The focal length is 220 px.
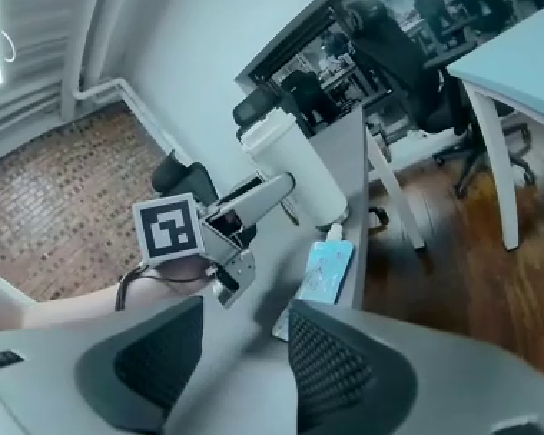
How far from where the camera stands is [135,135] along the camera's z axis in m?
2.104

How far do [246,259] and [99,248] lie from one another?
203.6 centimetres

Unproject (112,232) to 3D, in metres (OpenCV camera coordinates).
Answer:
(-1.486, 0.179, 1.720)

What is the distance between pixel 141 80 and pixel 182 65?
0.652 metres

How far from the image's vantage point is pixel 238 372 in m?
0.236

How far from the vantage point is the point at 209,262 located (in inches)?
8.95

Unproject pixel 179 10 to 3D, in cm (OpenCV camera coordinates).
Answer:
(-72.5, -171.0, 121.0)

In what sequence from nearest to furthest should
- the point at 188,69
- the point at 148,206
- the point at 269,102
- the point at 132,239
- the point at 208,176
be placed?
the point at 148,206 < the point at 208,176 < the point at 269,102 < the point at 188,69 < the point at 132,239

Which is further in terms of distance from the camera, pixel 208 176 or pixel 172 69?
pixel 172 69

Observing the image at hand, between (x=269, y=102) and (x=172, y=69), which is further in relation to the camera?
(x=172, y=69)

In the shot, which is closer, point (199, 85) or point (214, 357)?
point (214, 357)

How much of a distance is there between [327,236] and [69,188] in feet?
7.469

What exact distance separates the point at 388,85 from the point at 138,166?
2536 mm

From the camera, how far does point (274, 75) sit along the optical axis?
5.537 feet

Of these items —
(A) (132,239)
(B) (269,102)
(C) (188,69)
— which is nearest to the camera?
(B) (269,102)

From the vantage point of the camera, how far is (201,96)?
5.583ft

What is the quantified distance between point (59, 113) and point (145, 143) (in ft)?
3.404

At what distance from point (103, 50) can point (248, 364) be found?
7.506 feet

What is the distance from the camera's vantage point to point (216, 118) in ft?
5.914

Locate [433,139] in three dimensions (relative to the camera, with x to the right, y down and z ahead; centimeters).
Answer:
(120.9, -53.6, 137.3)

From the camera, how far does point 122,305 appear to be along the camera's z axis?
0.682ft

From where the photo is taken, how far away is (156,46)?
1.477 metres

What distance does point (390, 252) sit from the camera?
1126 mm
